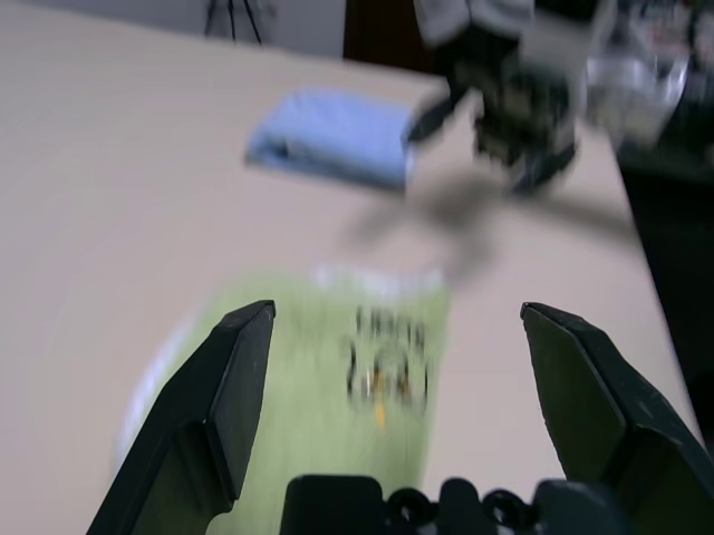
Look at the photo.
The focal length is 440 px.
Would you say the spot at 161,317 lies more than 20 cm from where the camera is? Yes.
For the log: distance between the towel located at 335,357 and the spot at 383,402? Straight line: 4.4 cm.
Straight-line distance, the spot at 79,415 to the spot at 161,317? Roughly 7.9 cm in a straight line.
Is the spot at 79,415 at less than 12 cm from the camera? No.
how far the spot at 385,16 from the spot at 542,58 103.3 cm
